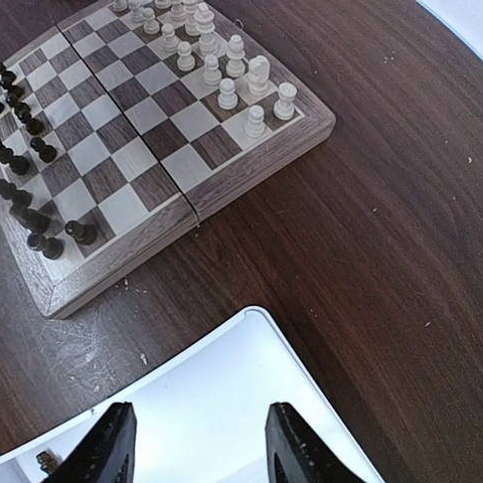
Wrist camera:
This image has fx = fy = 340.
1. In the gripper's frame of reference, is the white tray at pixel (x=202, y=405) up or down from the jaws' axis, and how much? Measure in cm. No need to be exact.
12 cm down
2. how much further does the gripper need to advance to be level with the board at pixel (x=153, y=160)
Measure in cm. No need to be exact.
20 cm
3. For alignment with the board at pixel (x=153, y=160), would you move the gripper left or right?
left
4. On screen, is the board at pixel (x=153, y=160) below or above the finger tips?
above
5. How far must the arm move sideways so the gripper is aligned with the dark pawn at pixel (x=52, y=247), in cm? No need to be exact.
11 cm to the left
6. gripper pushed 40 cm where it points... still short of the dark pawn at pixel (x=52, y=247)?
no
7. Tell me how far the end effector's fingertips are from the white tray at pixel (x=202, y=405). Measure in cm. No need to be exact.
16 cm
